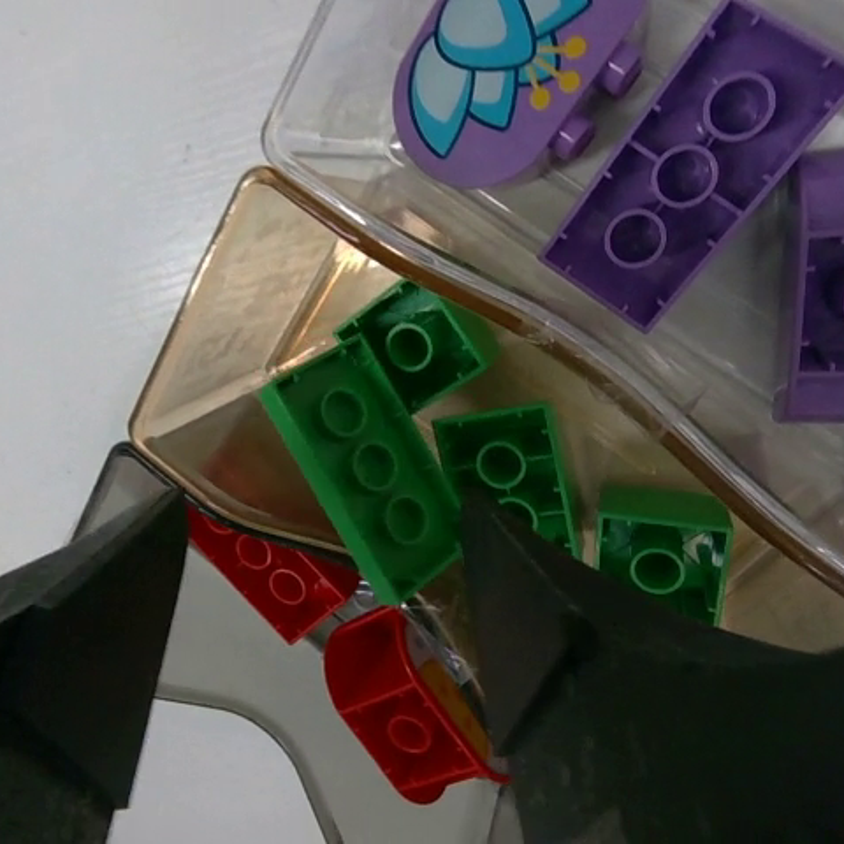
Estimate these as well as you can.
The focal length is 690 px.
Camera distance of the long green brick at (x=361, y=452)?
17.4 cm.
Give the true size of the long green brick at (x=361, y=452) along its longest axis.
6.2 cm.
Compute the depth of the red lego at (x=392, y=690) in camera coordinates.
19.6 cm.
